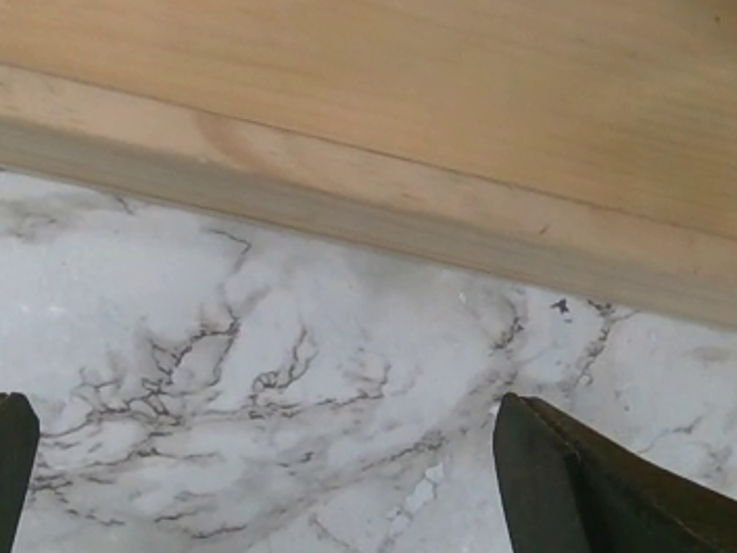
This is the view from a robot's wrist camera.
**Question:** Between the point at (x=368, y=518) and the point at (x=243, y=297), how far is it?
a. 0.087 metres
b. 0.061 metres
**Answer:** a.

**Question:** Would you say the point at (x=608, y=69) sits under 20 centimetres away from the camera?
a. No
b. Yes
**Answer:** a.

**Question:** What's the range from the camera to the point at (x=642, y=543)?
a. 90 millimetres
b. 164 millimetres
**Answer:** a.

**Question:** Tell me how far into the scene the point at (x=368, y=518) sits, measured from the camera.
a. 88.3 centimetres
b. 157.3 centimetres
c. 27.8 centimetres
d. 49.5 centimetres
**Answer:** c.

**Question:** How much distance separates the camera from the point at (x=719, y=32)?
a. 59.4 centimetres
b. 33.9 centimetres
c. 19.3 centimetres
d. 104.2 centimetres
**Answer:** b.

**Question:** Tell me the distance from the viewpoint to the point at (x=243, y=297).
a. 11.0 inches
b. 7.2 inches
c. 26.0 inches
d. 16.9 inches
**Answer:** a.

